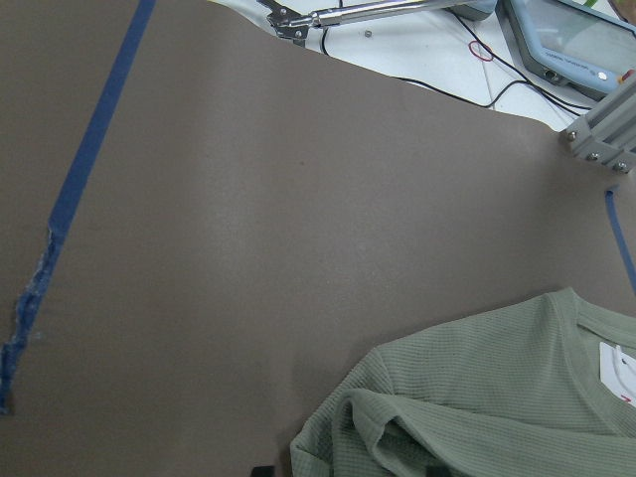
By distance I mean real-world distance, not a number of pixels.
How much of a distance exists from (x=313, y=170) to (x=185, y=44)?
0.126 metres

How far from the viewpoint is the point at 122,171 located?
9.92 inches

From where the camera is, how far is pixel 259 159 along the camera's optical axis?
28.9cm

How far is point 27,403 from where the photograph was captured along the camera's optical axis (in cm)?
18.6

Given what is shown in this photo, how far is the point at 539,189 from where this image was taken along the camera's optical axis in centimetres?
37.4

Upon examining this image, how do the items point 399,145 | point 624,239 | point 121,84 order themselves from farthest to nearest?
point 624,239 > point 399,145 > point 121,84

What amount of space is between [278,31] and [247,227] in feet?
1.072

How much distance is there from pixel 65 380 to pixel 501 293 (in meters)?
0.254

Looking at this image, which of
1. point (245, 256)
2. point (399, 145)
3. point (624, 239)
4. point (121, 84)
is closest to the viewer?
point (245, 256)

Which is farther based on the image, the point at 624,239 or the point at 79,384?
the point at 624,239

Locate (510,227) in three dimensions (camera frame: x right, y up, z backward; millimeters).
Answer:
(141, 10, -339)

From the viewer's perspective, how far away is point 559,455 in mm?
254

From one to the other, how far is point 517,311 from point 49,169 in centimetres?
28.5

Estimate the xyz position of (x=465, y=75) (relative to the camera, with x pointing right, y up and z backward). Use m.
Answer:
(0.201, 0.225, -0.627)

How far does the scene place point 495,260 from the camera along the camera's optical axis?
0.317m

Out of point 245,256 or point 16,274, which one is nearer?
point 16,274

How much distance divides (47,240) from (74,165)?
0.153 feet

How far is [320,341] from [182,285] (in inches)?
3.03

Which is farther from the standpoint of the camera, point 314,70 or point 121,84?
point 314,70

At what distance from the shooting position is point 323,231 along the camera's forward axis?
10.99 inches

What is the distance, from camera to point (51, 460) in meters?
0.180

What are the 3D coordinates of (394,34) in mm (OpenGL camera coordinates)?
(101, 274, -613)

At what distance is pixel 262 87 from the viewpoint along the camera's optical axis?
12.66 inches
